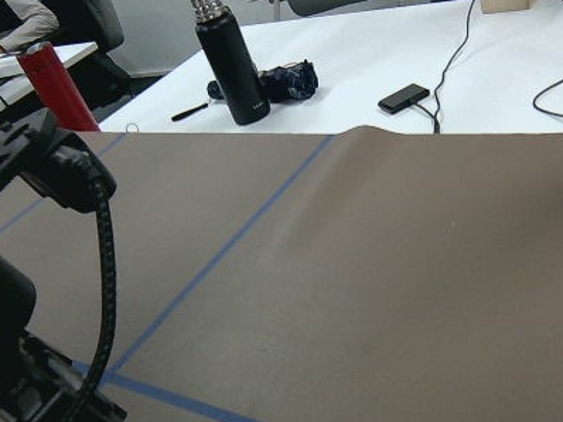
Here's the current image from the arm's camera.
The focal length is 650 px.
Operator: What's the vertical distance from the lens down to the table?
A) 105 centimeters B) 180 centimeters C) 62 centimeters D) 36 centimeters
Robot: D)
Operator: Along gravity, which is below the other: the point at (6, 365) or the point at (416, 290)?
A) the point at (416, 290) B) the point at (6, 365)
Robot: A)
